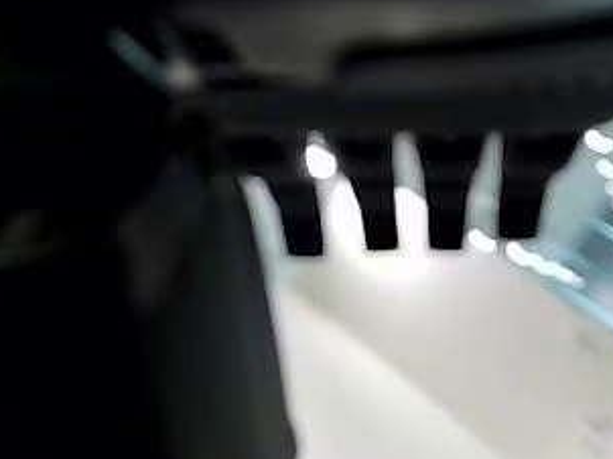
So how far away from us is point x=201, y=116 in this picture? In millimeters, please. 64mm
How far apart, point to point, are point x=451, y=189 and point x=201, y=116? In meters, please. 0.068m
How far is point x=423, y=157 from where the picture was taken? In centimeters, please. 11.3cm
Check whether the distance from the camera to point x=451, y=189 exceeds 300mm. No
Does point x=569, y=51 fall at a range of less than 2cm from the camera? No
